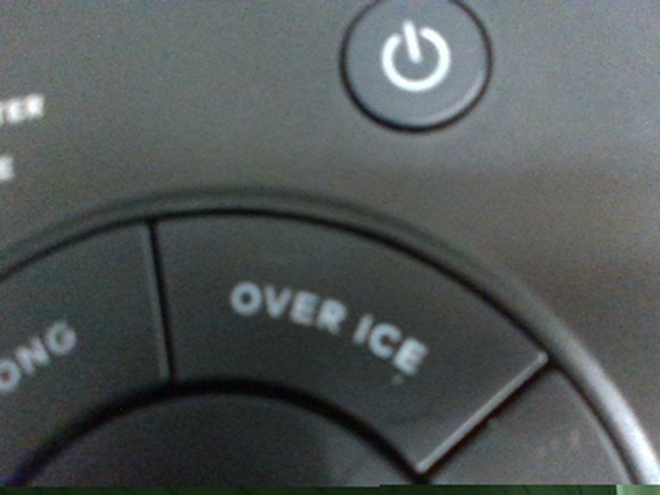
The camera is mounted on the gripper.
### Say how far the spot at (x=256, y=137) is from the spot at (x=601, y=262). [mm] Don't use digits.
Twenty-nine millimetres.

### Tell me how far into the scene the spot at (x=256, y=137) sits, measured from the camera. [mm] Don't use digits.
Fifty-two millimetres.

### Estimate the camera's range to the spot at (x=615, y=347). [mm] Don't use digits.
Forty-nine millimetres.

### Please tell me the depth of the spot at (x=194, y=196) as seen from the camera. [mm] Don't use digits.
Fifty-one millimetres.

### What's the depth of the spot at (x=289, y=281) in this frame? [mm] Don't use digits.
Forty-nine millimetres.

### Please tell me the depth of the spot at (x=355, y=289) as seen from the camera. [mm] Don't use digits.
Forty-nine millimetres.

